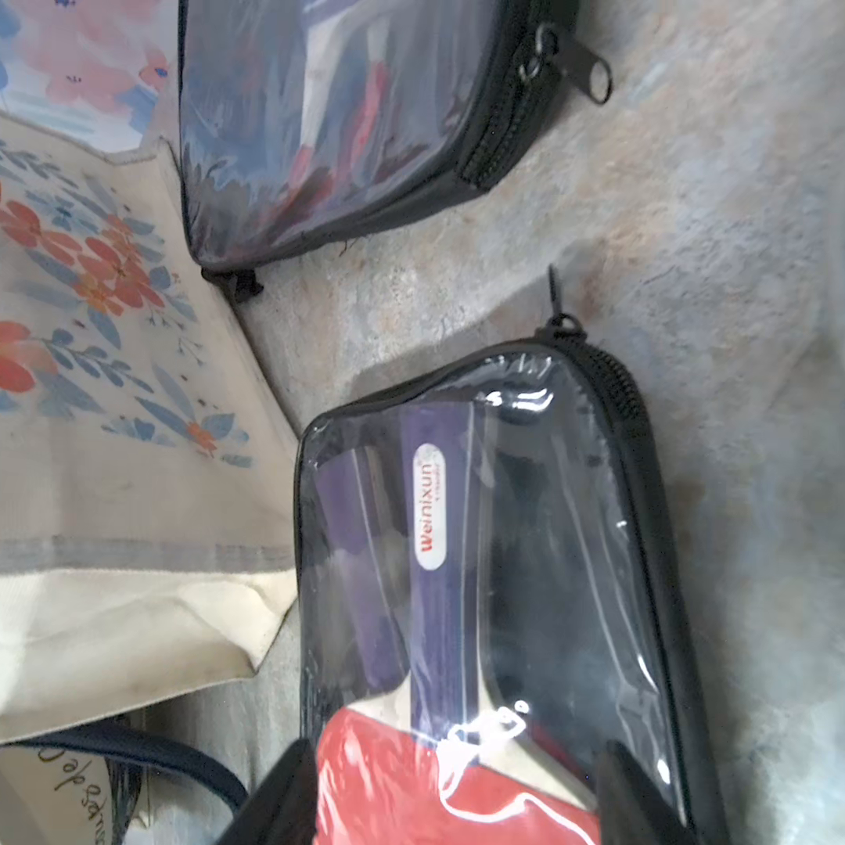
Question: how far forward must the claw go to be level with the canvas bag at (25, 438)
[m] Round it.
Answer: Around 0.12 m forward.

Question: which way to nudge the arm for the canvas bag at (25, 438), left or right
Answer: Looks like left.

